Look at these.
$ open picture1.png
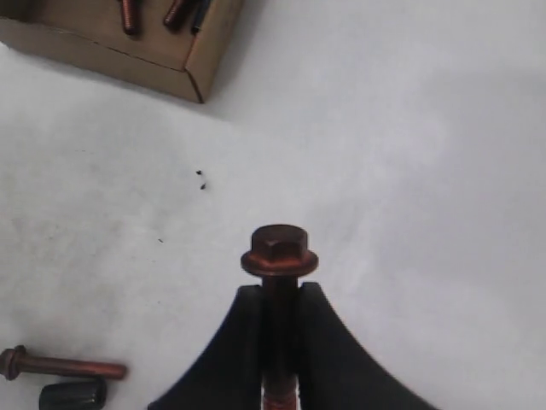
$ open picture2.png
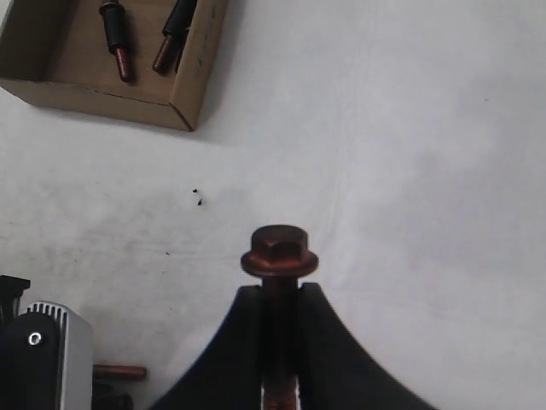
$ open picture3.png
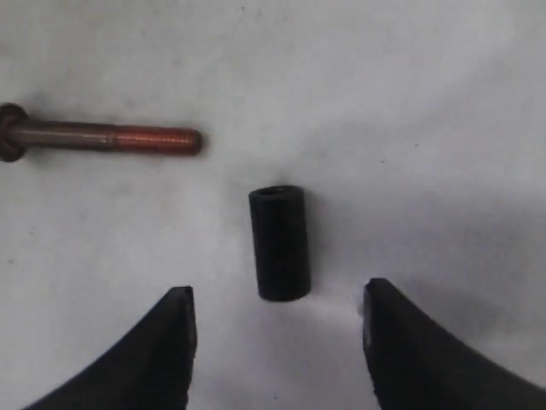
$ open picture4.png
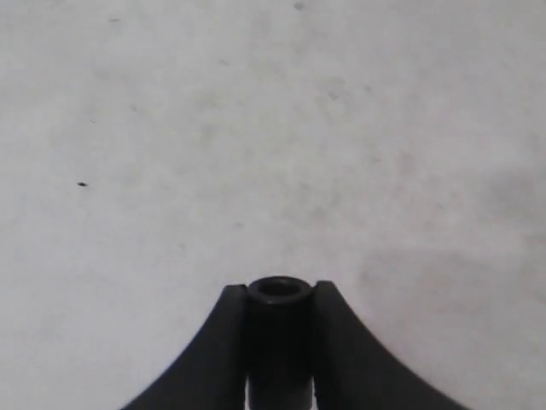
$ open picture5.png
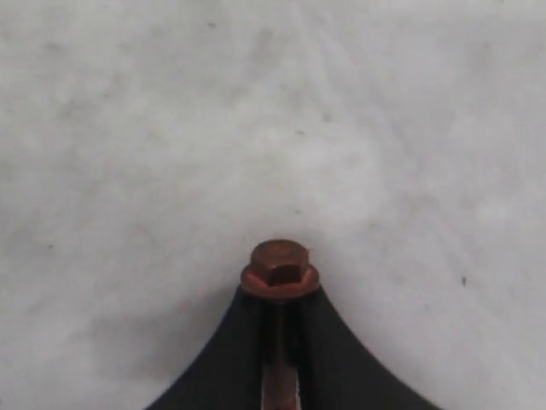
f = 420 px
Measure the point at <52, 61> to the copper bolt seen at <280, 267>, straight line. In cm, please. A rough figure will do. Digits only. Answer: 7
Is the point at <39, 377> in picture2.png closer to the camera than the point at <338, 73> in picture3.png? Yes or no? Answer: no
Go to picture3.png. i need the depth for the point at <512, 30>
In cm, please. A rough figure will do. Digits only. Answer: 12
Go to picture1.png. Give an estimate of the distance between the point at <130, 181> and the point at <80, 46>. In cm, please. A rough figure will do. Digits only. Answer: 9
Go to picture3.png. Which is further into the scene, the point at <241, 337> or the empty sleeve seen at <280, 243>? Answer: point at <241, 337>
